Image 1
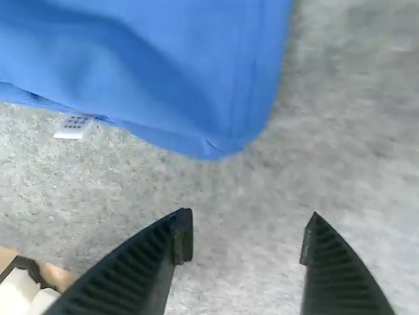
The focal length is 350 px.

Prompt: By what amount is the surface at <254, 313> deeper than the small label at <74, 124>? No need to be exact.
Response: Roughly 6 cm.

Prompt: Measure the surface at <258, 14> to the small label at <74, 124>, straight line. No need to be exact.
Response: Roughly 11 cm.

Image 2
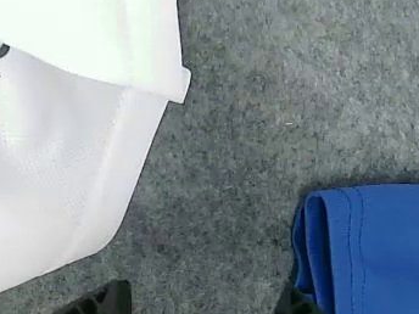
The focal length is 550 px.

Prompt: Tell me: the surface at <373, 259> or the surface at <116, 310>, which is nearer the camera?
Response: The surface at <116, 310>.

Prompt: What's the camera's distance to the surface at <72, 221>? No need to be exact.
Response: Roughly 19 cm.

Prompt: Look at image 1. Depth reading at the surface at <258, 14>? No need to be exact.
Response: Roughly 15 cm.

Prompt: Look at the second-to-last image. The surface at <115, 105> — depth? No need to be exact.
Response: Roughly 16 cm.

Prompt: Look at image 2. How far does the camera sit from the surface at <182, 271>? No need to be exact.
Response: Roughly 21 cm.

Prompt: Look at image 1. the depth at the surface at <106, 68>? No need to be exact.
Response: Roughly 16 cm.

